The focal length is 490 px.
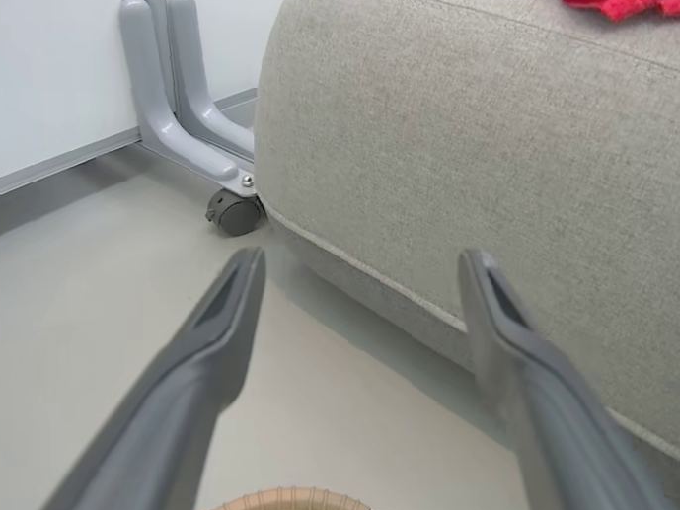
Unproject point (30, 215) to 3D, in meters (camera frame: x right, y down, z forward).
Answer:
(-0.375, -0.048, 0.583)

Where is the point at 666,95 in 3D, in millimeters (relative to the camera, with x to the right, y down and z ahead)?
(170, -83, 241)

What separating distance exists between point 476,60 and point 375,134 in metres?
0.08

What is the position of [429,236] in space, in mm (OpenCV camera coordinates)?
(65, -14, 346)

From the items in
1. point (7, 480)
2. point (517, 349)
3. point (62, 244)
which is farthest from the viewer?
point (62, 244)

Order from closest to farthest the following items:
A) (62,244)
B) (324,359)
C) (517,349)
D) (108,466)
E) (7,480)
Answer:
(108,466) < (517,349) < (7,480) < (324,359) < (62,244)

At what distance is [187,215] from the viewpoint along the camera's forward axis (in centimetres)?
61.4

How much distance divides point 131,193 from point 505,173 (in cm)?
51.2

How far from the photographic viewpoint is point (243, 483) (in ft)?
1.24

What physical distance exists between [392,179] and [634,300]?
0.17 meters

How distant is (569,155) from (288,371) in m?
0.31

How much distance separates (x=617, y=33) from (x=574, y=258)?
130mm

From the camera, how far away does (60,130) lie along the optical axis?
545 mm

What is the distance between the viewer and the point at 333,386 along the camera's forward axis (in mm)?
452

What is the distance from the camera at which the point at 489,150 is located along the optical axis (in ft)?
0.96

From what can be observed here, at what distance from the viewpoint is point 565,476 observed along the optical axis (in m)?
0.06

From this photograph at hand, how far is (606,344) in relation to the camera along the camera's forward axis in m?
0.30

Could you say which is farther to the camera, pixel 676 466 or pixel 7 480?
pixel 7 480

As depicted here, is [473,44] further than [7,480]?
No

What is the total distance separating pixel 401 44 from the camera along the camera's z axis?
12.23 inches

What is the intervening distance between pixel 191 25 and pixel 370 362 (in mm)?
475

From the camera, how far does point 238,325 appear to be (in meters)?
0.09

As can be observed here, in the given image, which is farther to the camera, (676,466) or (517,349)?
(676,466)
